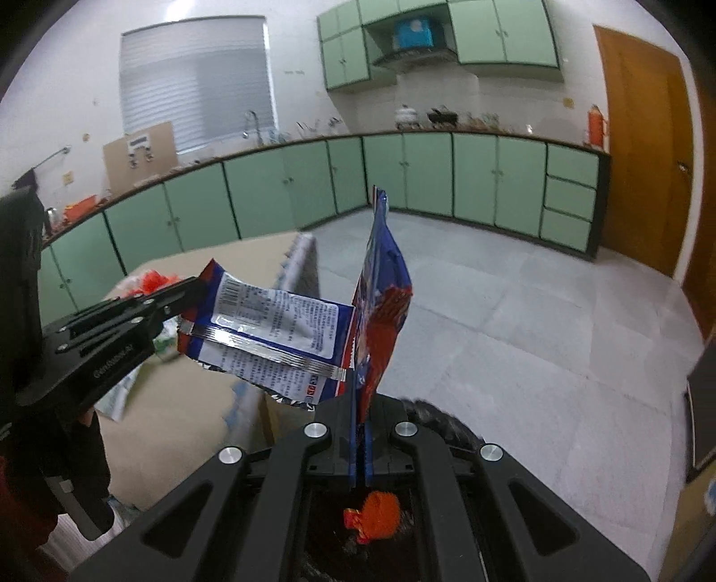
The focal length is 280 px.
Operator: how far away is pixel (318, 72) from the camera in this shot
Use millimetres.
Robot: Close to 2135 mm.
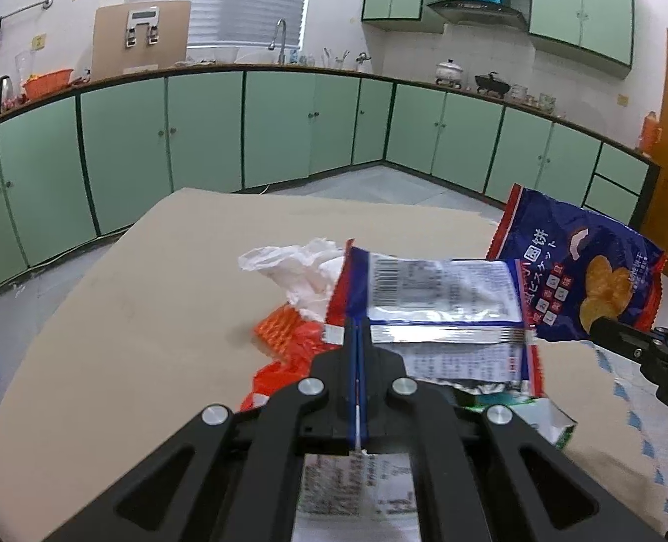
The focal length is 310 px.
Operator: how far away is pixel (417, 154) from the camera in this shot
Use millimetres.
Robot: Close to 2273 mm.
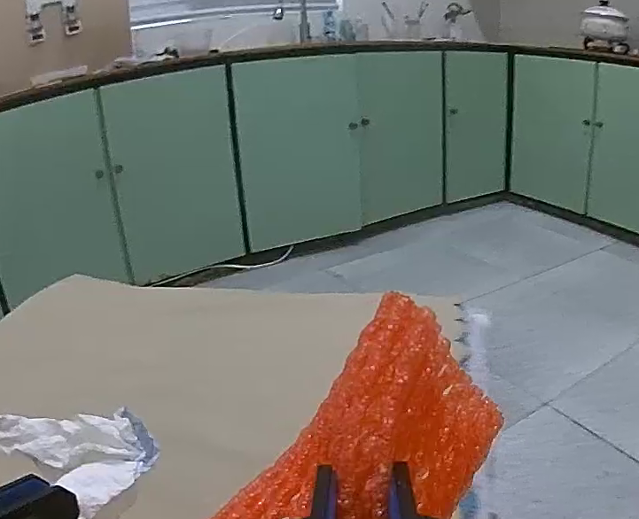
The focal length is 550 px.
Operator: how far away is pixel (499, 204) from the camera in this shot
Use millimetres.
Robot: Close to 2561 mm.
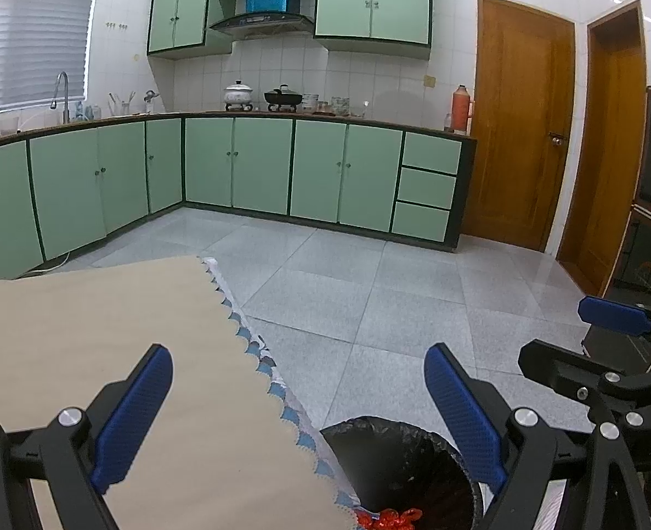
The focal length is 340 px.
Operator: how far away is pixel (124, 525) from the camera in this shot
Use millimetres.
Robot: Close to 171 mm.
